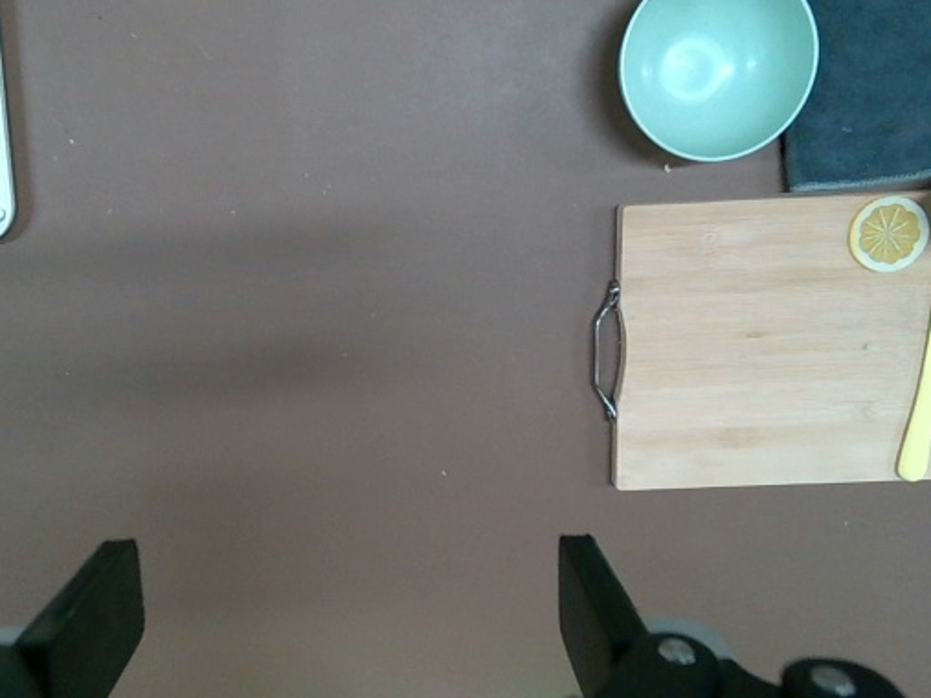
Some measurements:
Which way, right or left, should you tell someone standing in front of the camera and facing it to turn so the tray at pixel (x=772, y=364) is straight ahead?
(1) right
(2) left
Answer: (2)
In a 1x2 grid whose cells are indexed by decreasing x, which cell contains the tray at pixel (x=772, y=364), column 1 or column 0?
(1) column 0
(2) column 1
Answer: (1)
